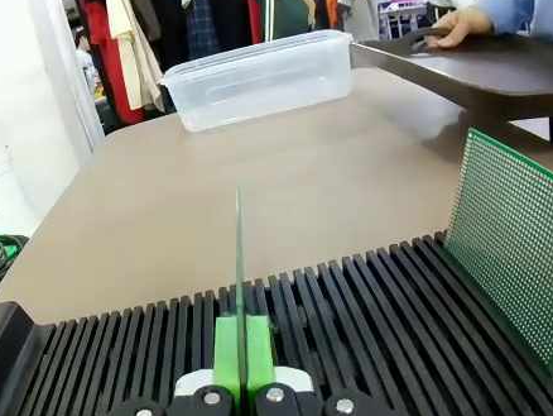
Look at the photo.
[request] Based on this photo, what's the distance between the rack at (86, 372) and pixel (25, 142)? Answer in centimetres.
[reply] 184.5 centimetres
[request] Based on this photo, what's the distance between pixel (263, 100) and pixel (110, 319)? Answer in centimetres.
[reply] 53.1 centimetres
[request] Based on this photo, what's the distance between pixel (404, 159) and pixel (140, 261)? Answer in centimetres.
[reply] 28.2 centimetres
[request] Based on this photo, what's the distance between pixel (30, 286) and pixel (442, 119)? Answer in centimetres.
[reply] 51.6 centimetres
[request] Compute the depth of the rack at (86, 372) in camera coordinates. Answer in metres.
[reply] 0.221 metres
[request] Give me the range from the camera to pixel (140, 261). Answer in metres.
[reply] 0.374 metres
